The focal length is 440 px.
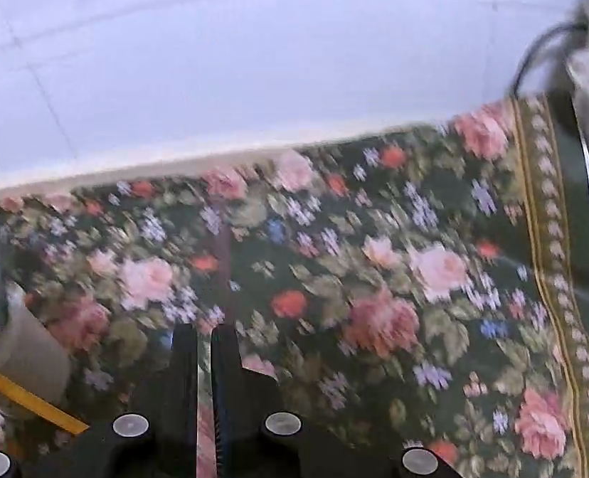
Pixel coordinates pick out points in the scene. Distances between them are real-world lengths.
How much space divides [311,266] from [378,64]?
194 millimetres

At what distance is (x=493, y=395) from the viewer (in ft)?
0.961

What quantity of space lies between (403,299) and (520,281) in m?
0.115

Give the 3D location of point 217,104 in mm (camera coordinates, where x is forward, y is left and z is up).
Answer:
(399, 70, 128)

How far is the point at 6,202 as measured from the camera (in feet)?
1.446

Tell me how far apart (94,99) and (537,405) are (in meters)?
0.472

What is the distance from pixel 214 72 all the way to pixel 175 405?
1.138ft

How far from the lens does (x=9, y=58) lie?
32.4 cm

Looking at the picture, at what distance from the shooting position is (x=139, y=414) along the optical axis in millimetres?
78

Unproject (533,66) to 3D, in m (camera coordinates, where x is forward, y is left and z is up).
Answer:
(0.383, -0.257, 0.170)

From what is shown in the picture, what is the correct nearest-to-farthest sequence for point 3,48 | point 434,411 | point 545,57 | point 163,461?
point 163,461, point 434,411, point 3,48, point 545,57

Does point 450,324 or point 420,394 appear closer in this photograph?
point 420,394

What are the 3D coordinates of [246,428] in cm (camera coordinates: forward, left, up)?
(7.9, 0.8, -3.6)

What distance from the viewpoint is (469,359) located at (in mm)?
314

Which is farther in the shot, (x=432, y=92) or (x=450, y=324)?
(x=432, y=92)

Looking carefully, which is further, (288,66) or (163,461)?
(288,66)

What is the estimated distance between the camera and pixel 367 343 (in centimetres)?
33.1

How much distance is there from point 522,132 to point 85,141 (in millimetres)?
423

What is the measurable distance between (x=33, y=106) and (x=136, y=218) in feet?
0.529

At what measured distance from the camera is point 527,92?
406mm

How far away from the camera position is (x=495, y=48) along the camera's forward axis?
369 mm

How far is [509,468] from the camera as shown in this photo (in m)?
0.258

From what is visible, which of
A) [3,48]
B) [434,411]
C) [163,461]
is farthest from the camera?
[3,48]
